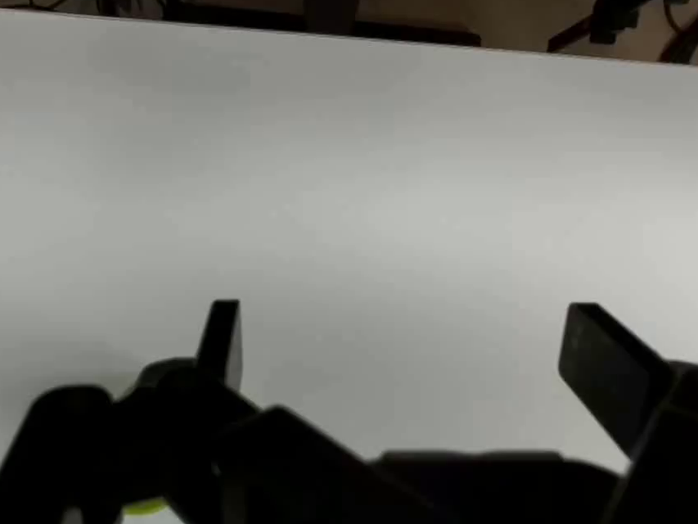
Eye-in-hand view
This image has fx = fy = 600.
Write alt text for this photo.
A black gripper is open over a bare white surface.
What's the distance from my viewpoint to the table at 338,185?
20.8 inches
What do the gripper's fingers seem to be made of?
Possibly black plastic or rubber
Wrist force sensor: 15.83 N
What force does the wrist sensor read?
15.83 N
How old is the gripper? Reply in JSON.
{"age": null, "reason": "can't tell from the photo"}
